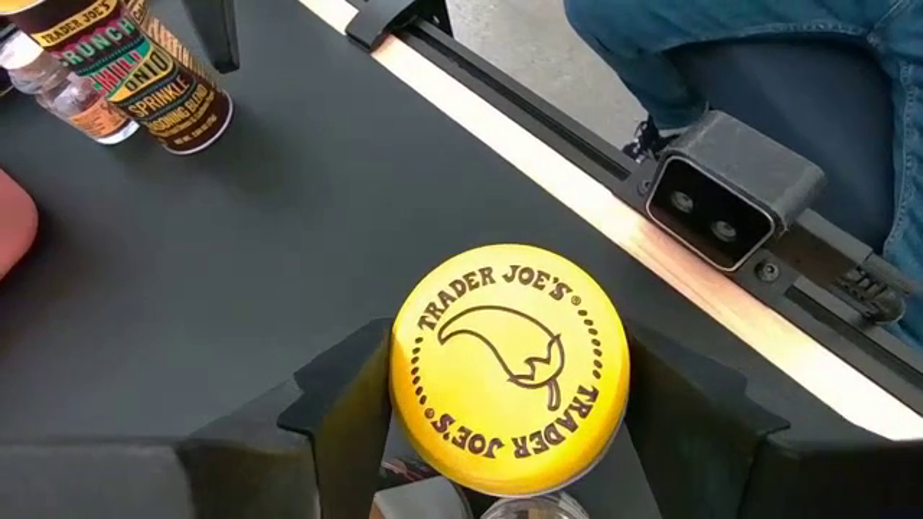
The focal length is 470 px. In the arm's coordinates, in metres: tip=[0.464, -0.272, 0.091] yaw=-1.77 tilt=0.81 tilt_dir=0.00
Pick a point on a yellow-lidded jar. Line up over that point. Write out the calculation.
Yellow-lidded jar: at (511, 365)
Spot straight below the gripper: (508, 345)
Error right in the picture: about 0.002 m
Error up in the picture: about -0.009 m
Picture right, in the arm's axes = (cos(yaw), sin(yaw)) = (cos(-1.77), sin(-1.77)) = (-0.198, -0.980)
Picture up, in the arm's axes = (-sin(yaw), cos(yaw)) = (0.980, -0.198)
Move = error right * picture right + error up * picture up = 0.002 * (-0.198, -0.980) + (-0.009) * (0.980, -0.198) = (-0.009, 0.000) m
Goal = tip + move = (0.464, -0.272) + (-0.009, 0.000) = (0.455, -0.272) m
Length of the move = sqrt((-0.009)^2 + 0.000^2) = 0.009 m
Lined up already (within 0.02 m)? 0.009 < 0.02, so yes
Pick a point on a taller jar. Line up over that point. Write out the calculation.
Taller jar: at (165, 72)
Spot straight below the gripper: (508, 345)
Error right in the picture: about -0.174 m
Error up in the picture: about 0.160 m
Picture right, in the arm's axes = (cos(yaw), sin(yaw)) = (cos(-1.77), sin(-1.77)) = (-0.198, -0.980)
Picture up, in the arm's axes = (-sin(yaw), cos(yaw)) = (0.980, -0.198)
Move = error right * picture right + error up * picture up = -0.174 * (-0.198, -0.980) + 0.160 * (0.980, -0.198) = (0.191, 0.139) m
Goal = tip + move = (0.464, -0.272) + (0.191, 0.139) = (0.655, -0.133) m
Length of the move = sqrt(0.191^2 + 0.139^2) = 0.236 m
Lined up already (within 0.02 m)? 0.236 >= 0.02, so no
